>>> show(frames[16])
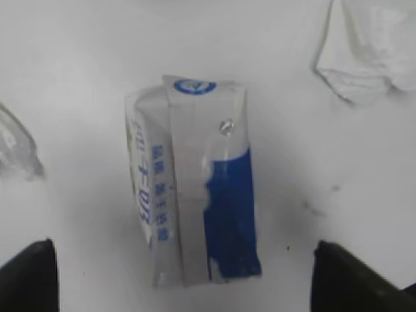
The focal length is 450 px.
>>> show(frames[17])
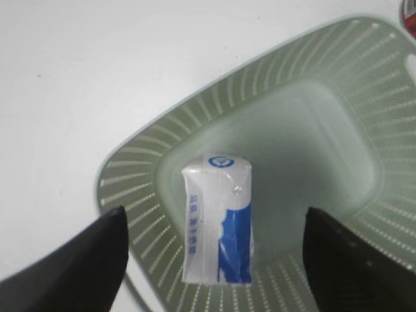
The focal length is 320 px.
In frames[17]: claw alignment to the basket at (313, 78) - Right 8.2 centimeters, up 3.3 centimeters.
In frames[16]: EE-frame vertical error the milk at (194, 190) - Up 0.9 centimeters.
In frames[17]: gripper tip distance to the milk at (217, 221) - 5.1 centimeters.
